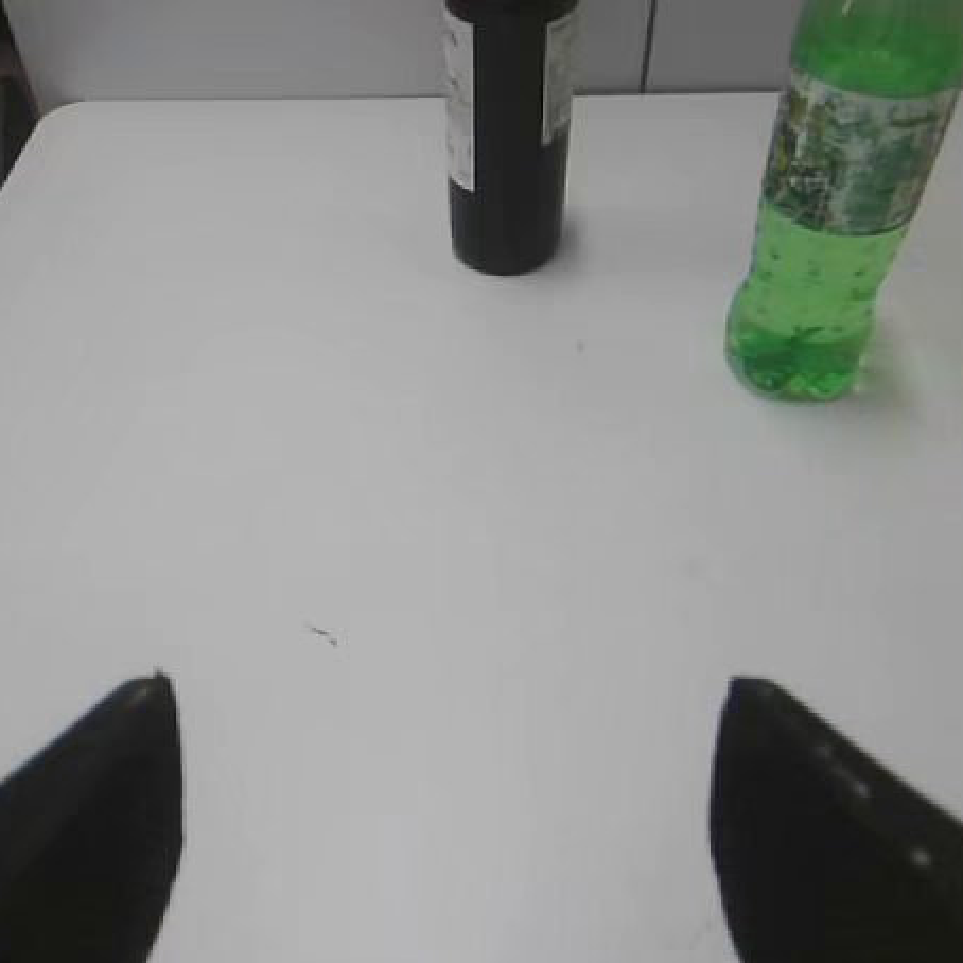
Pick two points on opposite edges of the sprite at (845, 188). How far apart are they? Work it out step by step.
True span ≈ 5.6 cm
Edges: (766, 162), (915, 212)
Span in the image = sqrt((915 - 766)^2 + (212 - 162)^2) = 157 px
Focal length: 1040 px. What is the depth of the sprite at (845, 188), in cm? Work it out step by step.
Depth = focal length * true span / span in the image = 1040 * 5.6 / 157 = 37.1 cm
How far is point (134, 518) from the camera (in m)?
0.41
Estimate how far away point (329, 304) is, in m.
0.51
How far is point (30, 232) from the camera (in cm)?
54.3
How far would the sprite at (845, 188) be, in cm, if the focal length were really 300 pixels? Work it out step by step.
Depth = focal length * true span / span in the image = 300 * 5.6 / 157 = 10.7 cm
